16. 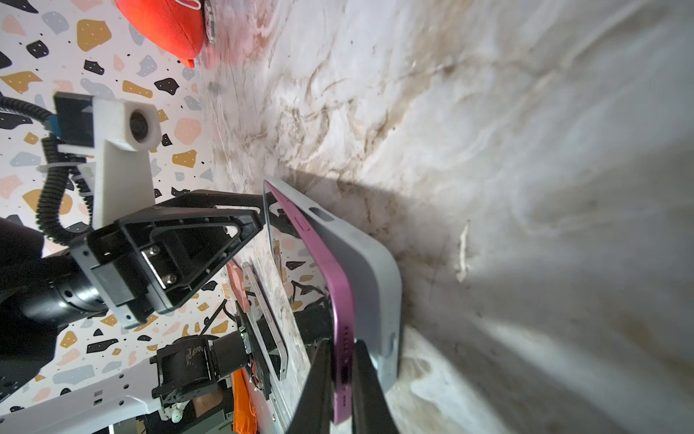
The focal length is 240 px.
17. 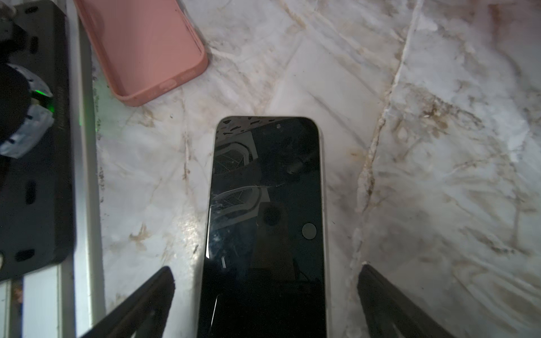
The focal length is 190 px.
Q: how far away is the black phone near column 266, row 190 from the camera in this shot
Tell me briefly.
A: About 12.1 cm from the camera.
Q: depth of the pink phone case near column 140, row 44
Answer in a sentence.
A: It's roughly 15.9 cm from the lens.
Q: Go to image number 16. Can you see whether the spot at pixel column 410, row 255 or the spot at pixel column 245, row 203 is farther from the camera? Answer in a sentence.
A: The spot at pixel column 245, row 203 is further away.
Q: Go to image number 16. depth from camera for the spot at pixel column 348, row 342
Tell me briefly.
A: Close to 8.3 cm.
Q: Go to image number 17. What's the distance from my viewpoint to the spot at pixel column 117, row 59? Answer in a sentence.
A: The depth is 15.4 cm.
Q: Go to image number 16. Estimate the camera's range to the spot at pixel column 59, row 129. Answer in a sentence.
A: It's roughly 15.8 cm from the lens.
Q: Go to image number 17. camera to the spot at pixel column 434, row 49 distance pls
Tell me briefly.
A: Looks like 15.5 cm.
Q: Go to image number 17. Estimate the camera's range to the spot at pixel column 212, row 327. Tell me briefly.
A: Roughly 10.3 cm from the viewpoint.
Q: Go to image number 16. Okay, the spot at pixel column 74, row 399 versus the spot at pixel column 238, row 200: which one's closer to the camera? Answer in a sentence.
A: Pretty sure it's the spot at pixel column 238, row 200.
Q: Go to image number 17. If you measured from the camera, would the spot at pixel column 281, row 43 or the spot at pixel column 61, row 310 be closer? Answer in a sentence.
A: The closer one is the spot at pixel column 61, row 310.
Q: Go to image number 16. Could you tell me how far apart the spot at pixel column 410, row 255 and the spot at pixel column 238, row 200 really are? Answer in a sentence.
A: My estimate is 16.8 cm.
